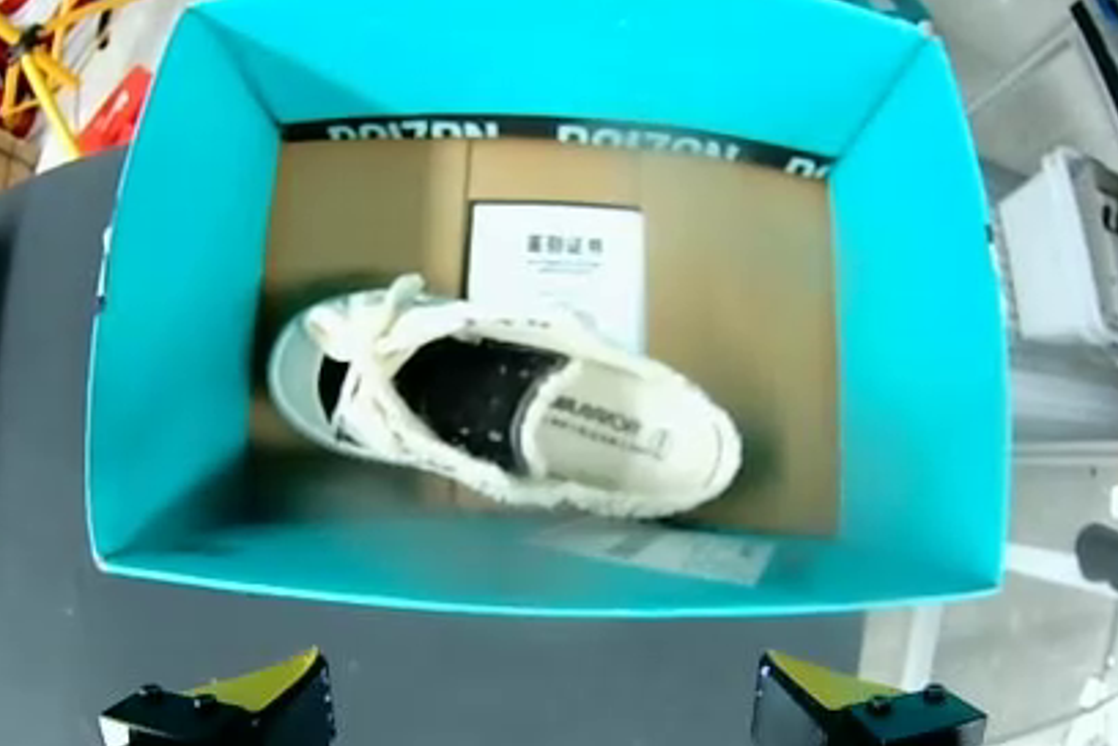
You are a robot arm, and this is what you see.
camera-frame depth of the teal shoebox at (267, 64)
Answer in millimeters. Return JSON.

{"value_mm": 250}

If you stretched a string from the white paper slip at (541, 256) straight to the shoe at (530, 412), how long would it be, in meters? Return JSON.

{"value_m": 0.138}

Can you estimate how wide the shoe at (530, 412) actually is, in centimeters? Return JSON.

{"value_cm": 8.2}

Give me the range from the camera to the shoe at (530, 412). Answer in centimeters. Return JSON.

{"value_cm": 25.6}

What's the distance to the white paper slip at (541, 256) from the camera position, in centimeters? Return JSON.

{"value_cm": 34.4}

